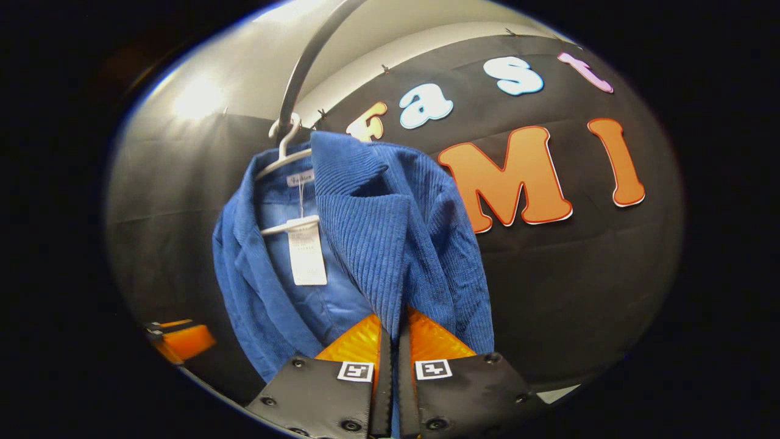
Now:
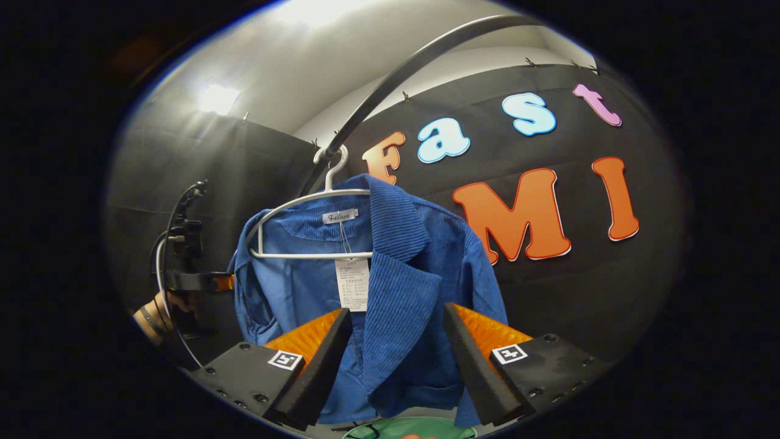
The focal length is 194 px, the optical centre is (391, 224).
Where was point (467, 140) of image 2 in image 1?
[449, 103]
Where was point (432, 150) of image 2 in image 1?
[415, 115]
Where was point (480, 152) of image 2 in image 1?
[464, 113]
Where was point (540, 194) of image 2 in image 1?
[533, 153]
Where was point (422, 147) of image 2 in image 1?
[404, 113]
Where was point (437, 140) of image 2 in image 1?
[418, 105]
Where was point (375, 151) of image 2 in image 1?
[358, 123]
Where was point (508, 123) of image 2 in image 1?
[492, 84]
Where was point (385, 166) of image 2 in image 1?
[369, 136]
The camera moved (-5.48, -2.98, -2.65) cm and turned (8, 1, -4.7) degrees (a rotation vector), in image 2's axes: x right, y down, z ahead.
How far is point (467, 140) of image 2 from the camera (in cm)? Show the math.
Same point in image 1: (449, 103)
Lens distortion: too large to triangulate
Estimated depth ≈ 64.2 cm
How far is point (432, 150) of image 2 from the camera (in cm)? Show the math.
Same point in image 1: (415, 115)
Lens distortion: too large to triangulate
Estimated depth ≈ 73.5 cm
